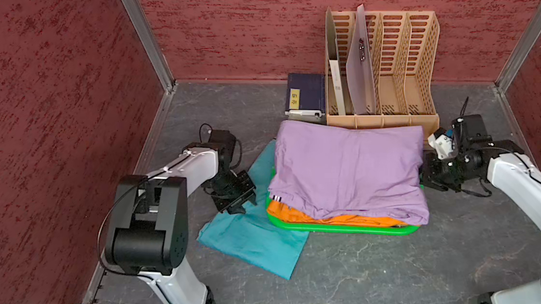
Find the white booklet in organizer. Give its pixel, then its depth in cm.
(337, 85), 92.4 cm
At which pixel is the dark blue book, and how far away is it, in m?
(305, 90), 1.201 m
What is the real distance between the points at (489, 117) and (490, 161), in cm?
59.6
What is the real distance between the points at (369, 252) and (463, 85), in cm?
69.3
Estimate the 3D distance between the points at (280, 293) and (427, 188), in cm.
42.2
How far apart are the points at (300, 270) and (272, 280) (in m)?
0.07
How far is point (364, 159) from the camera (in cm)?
88.0
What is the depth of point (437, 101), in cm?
119.3
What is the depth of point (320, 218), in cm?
82.2
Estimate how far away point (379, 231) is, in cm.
78.9
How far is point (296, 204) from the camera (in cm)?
81.0
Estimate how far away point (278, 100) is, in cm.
118.2
